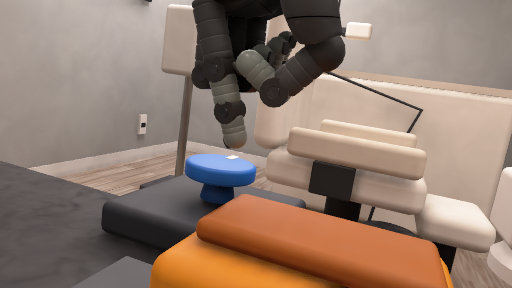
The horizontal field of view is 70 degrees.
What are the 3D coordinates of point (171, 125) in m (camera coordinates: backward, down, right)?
(-4.369, -0.220, -1.006)

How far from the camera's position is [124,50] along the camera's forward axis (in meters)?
3.405

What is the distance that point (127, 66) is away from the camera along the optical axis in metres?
3.482

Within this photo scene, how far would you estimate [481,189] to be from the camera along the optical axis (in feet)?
8.544

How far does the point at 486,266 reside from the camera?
2442mm

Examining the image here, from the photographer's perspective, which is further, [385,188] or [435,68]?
[435,68]

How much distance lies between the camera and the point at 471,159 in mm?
2606

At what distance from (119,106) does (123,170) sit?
609 mm

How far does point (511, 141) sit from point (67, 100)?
155.30 inches

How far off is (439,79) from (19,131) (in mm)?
3655

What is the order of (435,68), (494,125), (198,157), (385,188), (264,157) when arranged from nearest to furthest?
(198,157), (385,188), (494,125), (435,68), (264,157)

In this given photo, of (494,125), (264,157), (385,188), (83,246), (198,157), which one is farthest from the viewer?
(264,157)

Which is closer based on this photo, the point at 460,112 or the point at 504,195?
the point at 504,195

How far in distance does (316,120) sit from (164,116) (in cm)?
197.2

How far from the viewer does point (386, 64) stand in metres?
3.759

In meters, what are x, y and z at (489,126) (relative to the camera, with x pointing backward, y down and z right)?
(-2.545, -0.121, 1.619)

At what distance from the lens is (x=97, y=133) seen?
10.793 feet

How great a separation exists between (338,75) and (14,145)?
2386 millimetres

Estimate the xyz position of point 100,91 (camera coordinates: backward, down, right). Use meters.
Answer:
(-3.227, -0.462, -1.367)

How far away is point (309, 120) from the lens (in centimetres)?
299.1

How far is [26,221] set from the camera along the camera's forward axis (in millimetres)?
320

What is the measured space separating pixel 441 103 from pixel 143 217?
2.758 meters

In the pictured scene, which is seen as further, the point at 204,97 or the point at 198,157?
the point at 204,97
